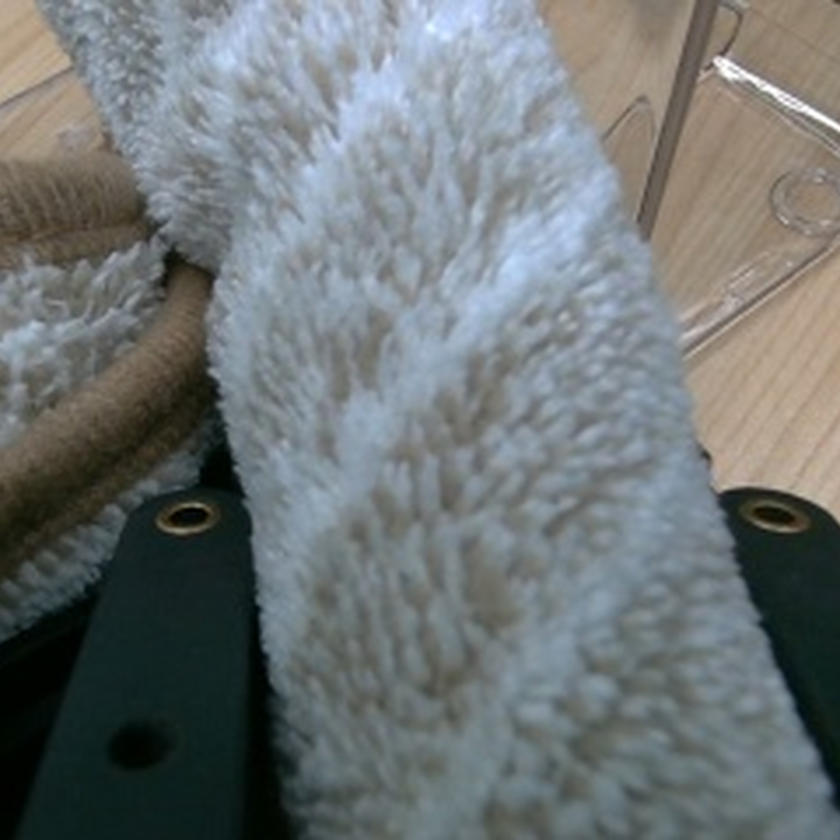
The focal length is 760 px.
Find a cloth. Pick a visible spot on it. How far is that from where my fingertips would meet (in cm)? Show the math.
Where the fingertips would meet: at (454, 463), depth ≈ 11.2 cm
Cloth: at (526, 680), depth ≈ 5.6 cm
Forward = object depth - fingertip depth = 5.6 - 11.2 = -5.6 cm
Right of the fingertips ≈ 0.0 cm
Down from the fingertips ≈ 1.3 cm
Straight-line distance = √(forward² + right² + down²) = √((-5.6)² + 0.0² + 1.3²) = 5.7 cm
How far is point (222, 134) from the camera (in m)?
0.087
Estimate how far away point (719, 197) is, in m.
0.141
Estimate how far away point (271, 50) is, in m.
0.082
